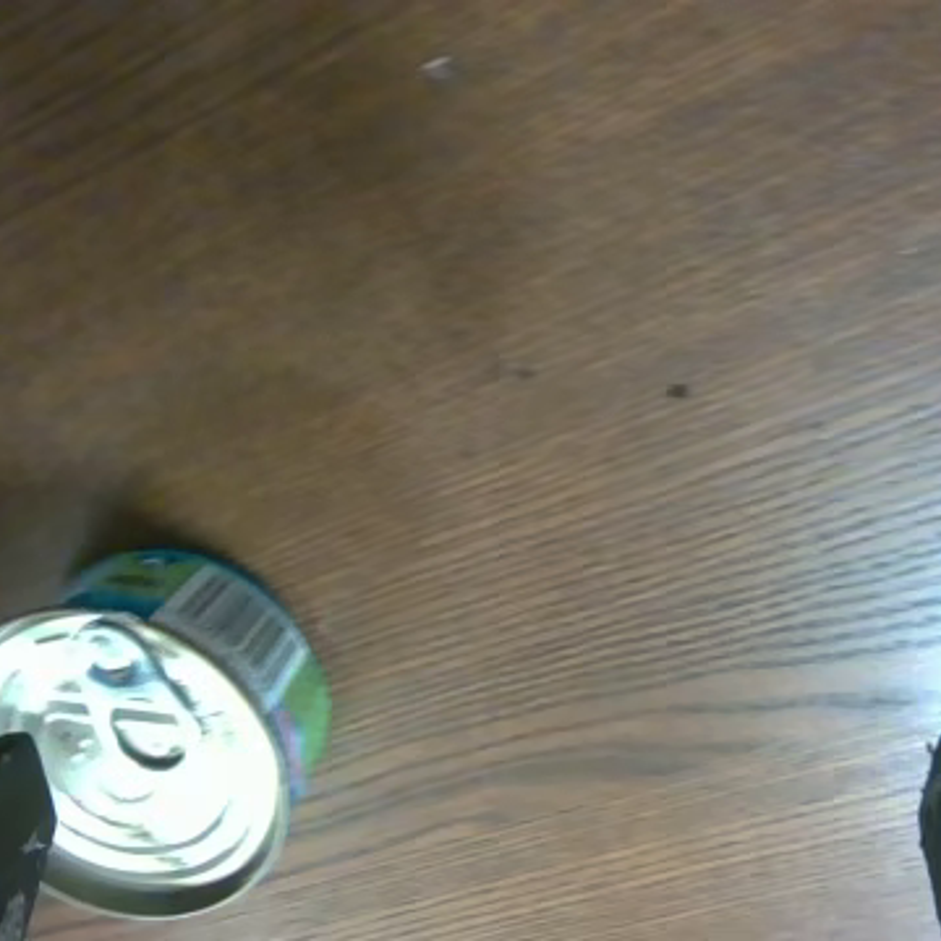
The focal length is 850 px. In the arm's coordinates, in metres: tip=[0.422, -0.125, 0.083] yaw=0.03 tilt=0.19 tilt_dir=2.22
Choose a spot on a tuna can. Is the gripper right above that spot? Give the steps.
Tuna can: at (160, 678)
Where the gripper would land: (542, 518)
Offset right in the image ≈ -0.074 m
Offset up in the image ≈ -0.027 m
Image right, in the arm's axes = (cos(yaw), sin(yaw)) = (cos(0.03), sin(0.03)) = (1.000, 0.030)
Image up, in the arm's axes = (-sin(yaw), cos(yaw)) = (-0.030, 1.000)
Move = offset right × image right + offset up × image up = -0.074 × (1.000, 0.030) + (-0.027) × (-0.030, 1.000) = (-0.073, -0.029) m
Target = tip + move = (0.422, -0.125) + (-0.073, -0.029) = (0.349, -0.154) m
Length of the move = √((-0.073)² + (-0.029)²) = 0.079 m
Lined up (within 0.02 m)? 0.079 ≥ 0.02, so no
